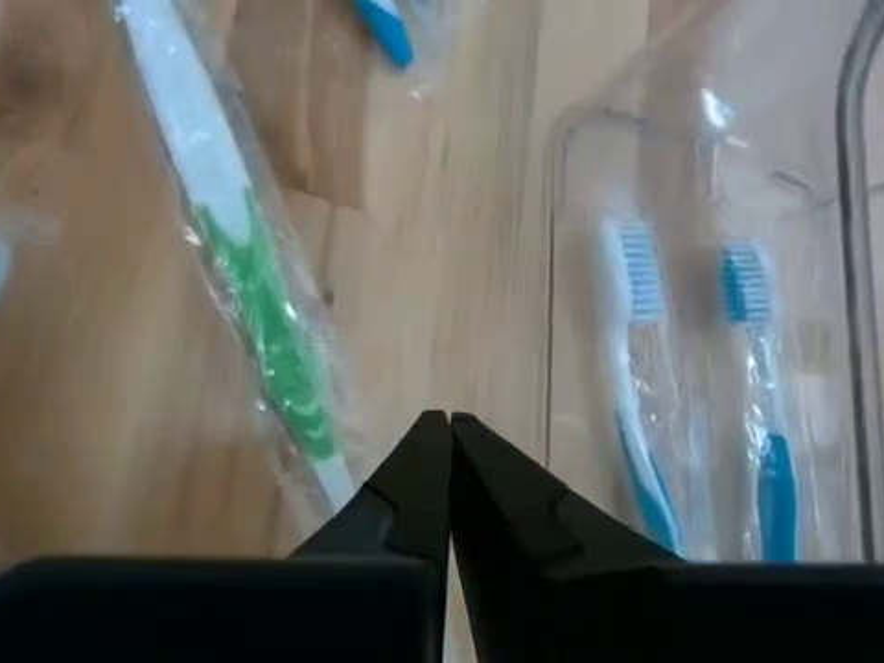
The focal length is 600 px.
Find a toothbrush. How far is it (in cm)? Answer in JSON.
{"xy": [227, 220], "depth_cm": 13.0}
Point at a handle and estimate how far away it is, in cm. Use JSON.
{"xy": [774, 468], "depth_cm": 19.5}
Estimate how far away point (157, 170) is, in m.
0.13
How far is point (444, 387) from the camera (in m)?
0.15
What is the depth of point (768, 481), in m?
0.19
